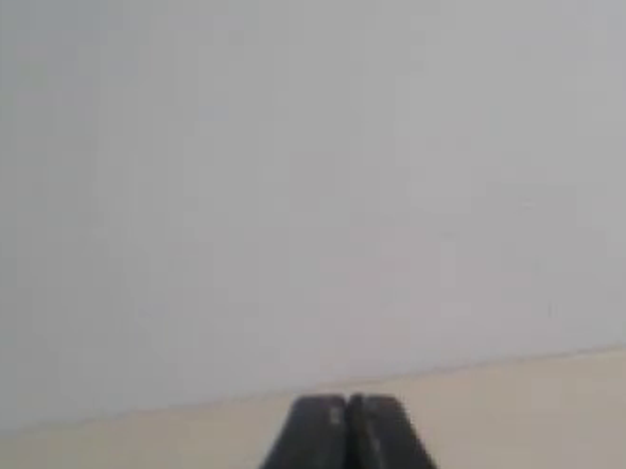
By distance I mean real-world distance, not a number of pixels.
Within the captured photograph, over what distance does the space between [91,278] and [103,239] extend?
1.33 inches

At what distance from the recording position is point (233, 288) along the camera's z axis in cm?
72.0

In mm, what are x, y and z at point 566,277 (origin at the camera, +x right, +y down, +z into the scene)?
(204, 34, 743)

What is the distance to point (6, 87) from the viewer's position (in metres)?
0.643

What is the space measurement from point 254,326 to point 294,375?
57 mm

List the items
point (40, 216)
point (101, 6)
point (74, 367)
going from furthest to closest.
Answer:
point (74, 367) → point (40, 216) → point (101, 6)

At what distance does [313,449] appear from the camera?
9.9cm

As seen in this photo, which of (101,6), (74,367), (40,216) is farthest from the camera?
(74,367)

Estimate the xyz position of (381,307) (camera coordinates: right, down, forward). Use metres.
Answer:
(0.054, 0.058, 0.741)

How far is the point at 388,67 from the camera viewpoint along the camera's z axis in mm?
658

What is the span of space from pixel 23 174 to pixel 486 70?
33.9cm

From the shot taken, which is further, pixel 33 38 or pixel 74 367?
pixel 74 367

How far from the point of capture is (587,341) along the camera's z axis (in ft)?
2.527

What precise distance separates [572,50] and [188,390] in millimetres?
395

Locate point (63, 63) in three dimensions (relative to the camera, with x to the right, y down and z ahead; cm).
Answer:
(-16.9, -11.7, 63.9)

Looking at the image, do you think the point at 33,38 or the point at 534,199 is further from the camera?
the point at 534,199

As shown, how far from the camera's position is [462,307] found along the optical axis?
0.747 meters

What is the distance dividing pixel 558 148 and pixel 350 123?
16.0cm

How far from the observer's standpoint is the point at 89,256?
697 mm

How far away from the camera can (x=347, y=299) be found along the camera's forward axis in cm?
73.4

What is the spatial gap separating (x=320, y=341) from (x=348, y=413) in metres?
0.640

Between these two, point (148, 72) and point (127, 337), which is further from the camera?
point (127, 337)

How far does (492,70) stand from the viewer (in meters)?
0.666
